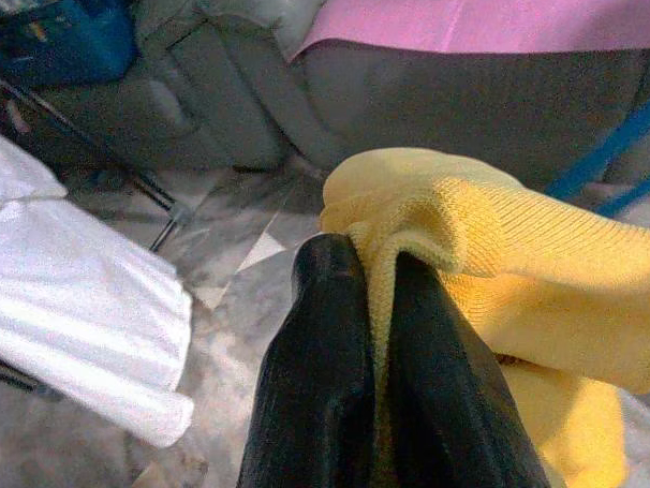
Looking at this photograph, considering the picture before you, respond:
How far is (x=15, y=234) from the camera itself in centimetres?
63.8

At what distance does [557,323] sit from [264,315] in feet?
3.036

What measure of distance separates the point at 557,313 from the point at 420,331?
5.8cm

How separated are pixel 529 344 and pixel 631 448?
71.7cm

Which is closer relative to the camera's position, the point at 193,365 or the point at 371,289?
the point at 371,289

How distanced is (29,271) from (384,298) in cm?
71.1

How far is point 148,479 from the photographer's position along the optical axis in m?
0.873

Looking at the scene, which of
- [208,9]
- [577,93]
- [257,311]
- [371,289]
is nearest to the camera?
[371,289]

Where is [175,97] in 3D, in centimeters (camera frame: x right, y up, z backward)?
(-36.4, 35.6, -104.6)

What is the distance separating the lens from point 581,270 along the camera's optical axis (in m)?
0.085

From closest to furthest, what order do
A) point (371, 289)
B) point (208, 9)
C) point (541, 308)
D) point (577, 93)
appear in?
point (371, 289) → point (541, 308) → point (577, 93) → point (208, 9)

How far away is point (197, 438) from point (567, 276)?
37.26 inches

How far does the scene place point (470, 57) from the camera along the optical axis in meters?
0.655

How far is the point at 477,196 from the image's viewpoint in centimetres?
7.3

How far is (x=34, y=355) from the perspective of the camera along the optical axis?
0.574m

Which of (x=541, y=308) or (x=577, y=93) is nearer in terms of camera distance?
(x=541, y=308)

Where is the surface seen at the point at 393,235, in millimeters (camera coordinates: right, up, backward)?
(11, 1, -73)

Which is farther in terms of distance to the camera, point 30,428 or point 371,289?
point 30,428

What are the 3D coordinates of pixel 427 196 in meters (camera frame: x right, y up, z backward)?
(0.017, 0.008, -0.071)

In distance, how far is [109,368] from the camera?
0.675m

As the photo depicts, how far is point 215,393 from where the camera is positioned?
931 mm

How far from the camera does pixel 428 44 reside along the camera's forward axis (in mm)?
674
